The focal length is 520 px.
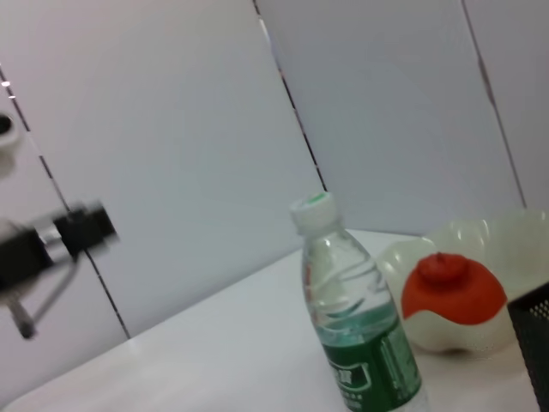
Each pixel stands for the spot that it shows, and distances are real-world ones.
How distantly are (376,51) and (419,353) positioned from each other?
382 millimetres

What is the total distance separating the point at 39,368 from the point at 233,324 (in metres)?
0.312

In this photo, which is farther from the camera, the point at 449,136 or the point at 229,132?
the point at 229,132

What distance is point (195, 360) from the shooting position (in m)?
0.630

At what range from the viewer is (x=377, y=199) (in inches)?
31.61

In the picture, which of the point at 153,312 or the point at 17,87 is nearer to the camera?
the point at 17,87

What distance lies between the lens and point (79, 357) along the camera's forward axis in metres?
0.793

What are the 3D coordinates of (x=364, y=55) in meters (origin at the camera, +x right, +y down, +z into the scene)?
(0.111, -0.198, 0.682)

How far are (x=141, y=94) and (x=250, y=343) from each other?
1.380ft

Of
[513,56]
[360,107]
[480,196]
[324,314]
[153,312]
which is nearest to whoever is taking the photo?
[324,314]

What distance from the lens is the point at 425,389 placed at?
0.412m

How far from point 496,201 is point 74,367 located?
0.638m

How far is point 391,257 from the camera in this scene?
1.868ft

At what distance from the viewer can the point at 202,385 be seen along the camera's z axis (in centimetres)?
56.1

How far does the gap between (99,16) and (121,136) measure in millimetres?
175

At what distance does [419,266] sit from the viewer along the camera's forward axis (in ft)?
1.529

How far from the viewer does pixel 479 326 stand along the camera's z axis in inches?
14.82

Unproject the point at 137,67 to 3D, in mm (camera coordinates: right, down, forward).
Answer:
(-216, -212, 794)

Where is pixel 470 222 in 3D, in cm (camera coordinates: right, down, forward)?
(20.7, 1.7, 56.8)

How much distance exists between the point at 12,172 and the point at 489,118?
2.067 feet

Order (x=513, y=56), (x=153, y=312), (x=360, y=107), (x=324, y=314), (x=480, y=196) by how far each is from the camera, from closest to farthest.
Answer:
(x=324, y=314) → (x=513, y=56) → (x=480, y=196) → (x=360, y=107) → (x=153, y=312)

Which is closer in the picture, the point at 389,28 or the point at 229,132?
the point at 389,28

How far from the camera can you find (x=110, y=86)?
78.2cm
